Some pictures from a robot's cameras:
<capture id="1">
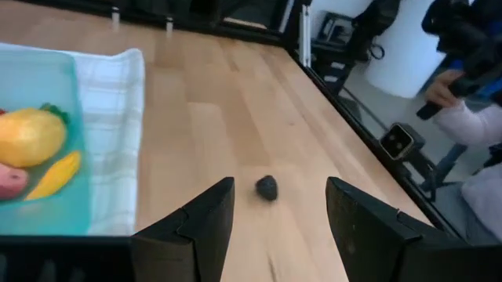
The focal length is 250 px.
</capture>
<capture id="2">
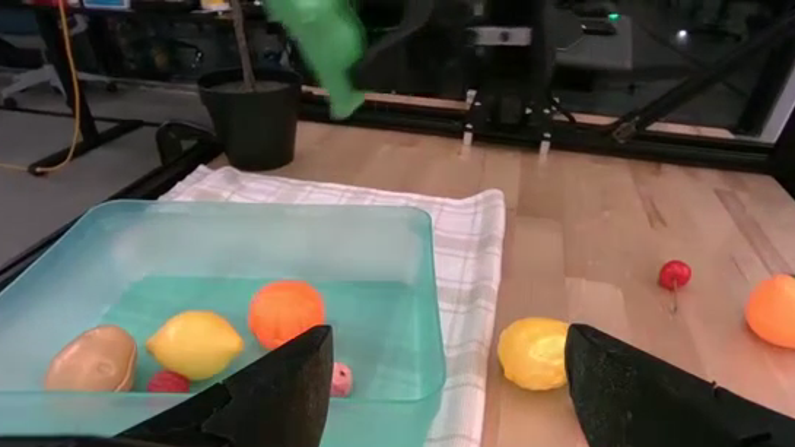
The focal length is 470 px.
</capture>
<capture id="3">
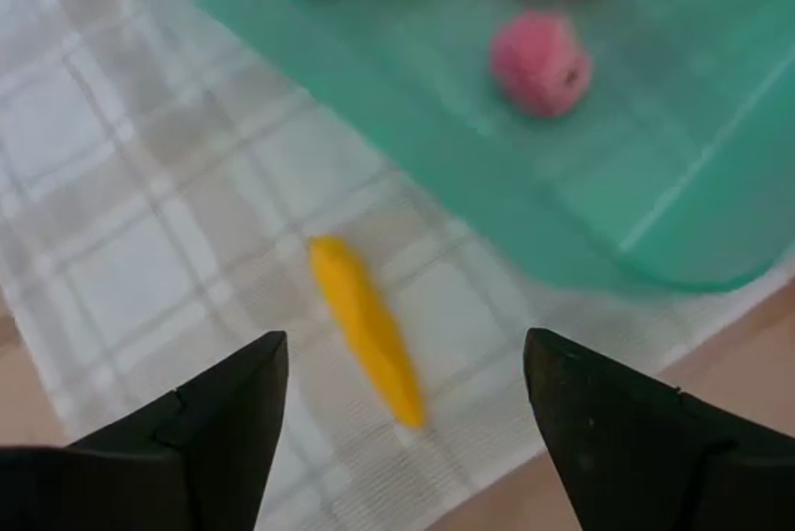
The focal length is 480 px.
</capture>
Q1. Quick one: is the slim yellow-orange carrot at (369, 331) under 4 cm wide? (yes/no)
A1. yes

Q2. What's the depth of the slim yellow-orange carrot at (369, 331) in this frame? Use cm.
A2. 14.8 cm

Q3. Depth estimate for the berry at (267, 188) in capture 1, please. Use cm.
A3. 26.8 cm

